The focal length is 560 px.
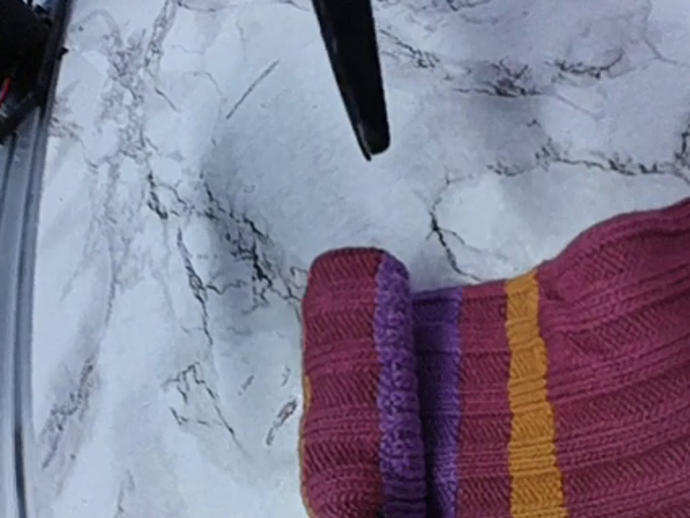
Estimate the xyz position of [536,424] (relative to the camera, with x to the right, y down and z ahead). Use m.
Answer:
(0.035, 0.030, 0.094)

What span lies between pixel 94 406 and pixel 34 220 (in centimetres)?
12.4

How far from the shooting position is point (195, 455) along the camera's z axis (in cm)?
13.5

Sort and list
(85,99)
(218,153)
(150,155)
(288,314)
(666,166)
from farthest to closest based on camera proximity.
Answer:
(85,99) > (150,155) > (218,153) > (288,314) > (666,166)

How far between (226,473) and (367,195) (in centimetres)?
8.0

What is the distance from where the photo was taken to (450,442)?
0.329 feet

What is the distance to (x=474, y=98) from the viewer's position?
14.7 cm

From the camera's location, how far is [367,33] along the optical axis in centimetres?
7.9

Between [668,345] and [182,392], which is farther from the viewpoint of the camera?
[182,392]

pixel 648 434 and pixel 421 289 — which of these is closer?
pixel 648 434

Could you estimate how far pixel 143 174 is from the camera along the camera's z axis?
0.207 metres

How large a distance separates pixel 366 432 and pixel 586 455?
0.039 m

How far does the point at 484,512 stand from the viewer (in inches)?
3.58

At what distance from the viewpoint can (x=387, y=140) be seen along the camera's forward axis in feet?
0.292

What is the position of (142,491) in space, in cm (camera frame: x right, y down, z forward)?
(-5.5, 6.3, 13.7)

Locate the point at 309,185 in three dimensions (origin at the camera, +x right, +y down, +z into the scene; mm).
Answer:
(-10, -21, 160)

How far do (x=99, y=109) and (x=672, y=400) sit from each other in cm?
27.2

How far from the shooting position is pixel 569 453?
0.289 ft

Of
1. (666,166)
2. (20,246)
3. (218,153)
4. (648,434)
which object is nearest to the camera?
(648,434)

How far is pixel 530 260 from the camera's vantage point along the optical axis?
0.387 ft

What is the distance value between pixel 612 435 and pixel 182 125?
18.5 cm

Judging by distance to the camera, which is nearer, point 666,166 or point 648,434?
point 648,434

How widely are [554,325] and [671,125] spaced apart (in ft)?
0.203
